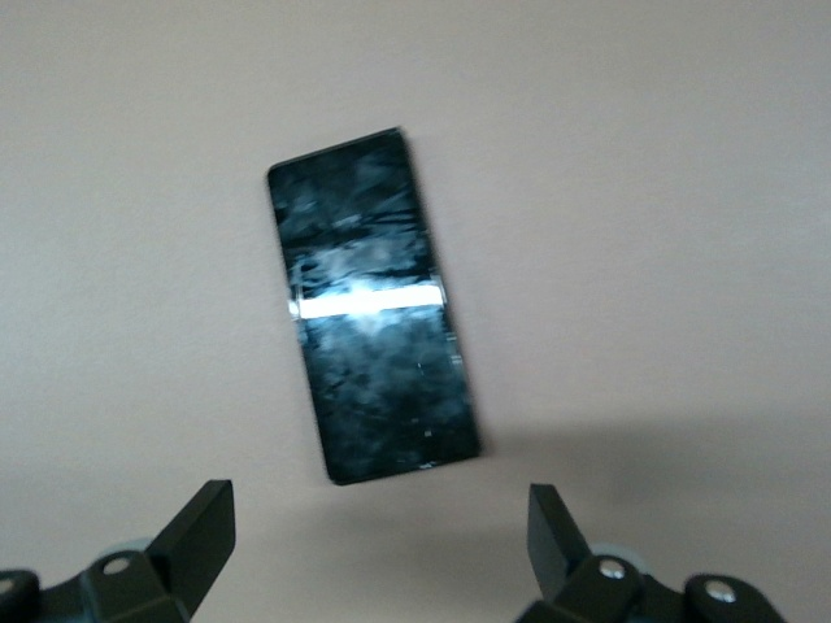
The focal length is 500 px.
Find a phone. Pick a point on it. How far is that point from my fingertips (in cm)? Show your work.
Where the fingertips would meet: at (385, 496), depth ≈ 16.4 cm
Phone: at (368, 304), depth ≈ 23.5 cm
Ahead = object depth - fingertip depth = 23.5 - 16.4 = 7.1 cm
Right of the fingertips ≈ -1.3 cm
Down from the fingertips ≈ -6.4 cm
Distance = sqrt(ahead^2 + right^2 + down^2) = sqrt(7.1^2 + (-1.3)^2 + (-6.4)^2) = 9.6 cm
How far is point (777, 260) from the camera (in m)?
0.223
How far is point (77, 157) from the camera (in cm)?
27.3
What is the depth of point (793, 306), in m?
0.221
